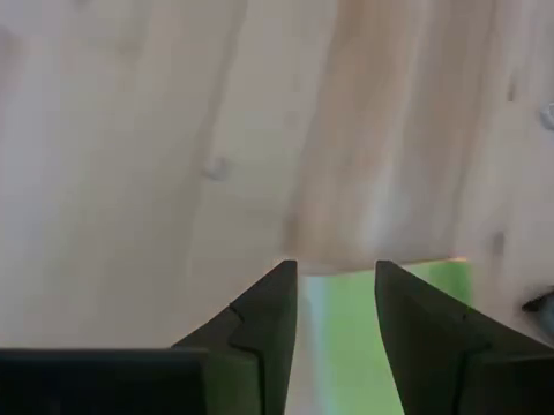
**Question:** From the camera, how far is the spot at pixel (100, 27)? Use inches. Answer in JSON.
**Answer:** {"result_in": 7.3}

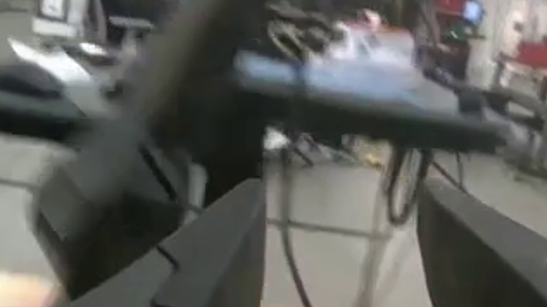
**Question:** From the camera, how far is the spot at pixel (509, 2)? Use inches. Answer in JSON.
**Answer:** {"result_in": 151.7}

